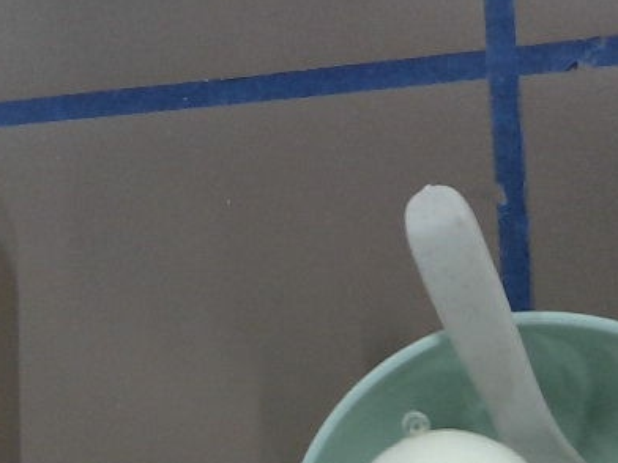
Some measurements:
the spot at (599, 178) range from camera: 22.6 cm
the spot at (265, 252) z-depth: 25.6 cm
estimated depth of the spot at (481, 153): 23.7 cm
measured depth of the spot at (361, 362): 24.5 cm
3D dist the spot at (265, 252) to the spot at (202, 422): 6.4 cm
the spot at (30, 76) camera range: 28.8 cm
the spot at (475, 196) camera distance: 23.7 cm
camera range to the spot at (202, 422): 25.9 cm
